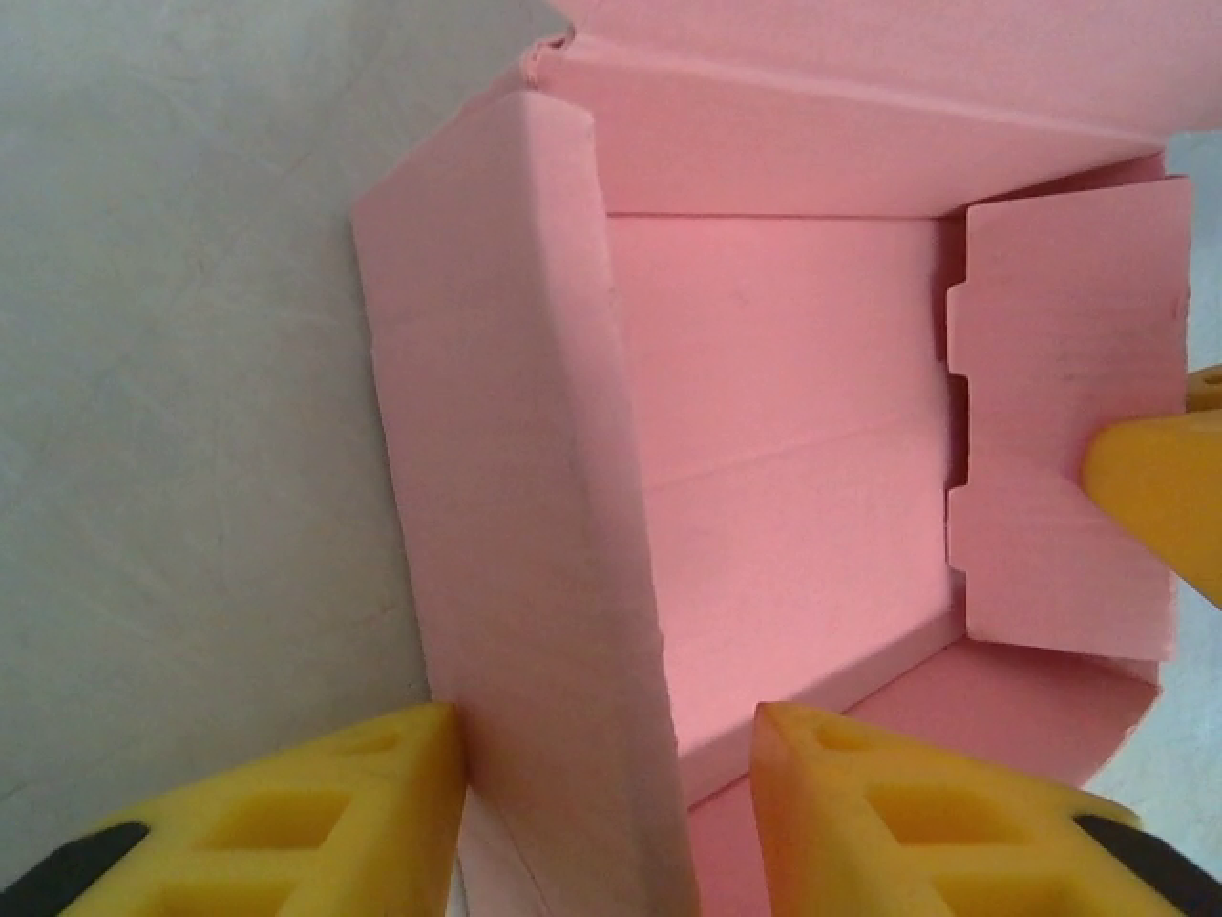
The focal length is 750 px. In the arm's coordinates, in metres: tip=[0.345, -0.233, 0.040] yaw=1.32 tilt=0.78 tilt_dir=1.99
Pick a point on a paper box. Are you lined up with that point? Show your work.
Paper box: at (684, 430)
Where the gripper would land, going straight down: (521, 704)
Gap right in the picture ~ 0.030 m
Gap up in the picture ~ 0.041 m
Picture right, in the arm's axes = (cos(yaw), sin(yaw)) = (cos(1.32), sin(1.32)) = (0.248, 0.969)
Picture up, in the arm's axes = (-sin(yaw), cos(yaw)) = (-0.969, 0.248)
Move = gap right * picture right + gap up * picture up = 0.030 * (0.248, 0.969) + 0.041 * (-0.969, 0.248) = (-0.032, 0.039) m
New position = tip + move = (0.345, -0.233) + (-0.032, 0.039) = (0.313, -0.194) m
Length of the move = sqrt((-0.032)**2 + 0.039**2) = 0.050 m
Lined up (within 0.02 m)? 0.050 >= 0.02, so no
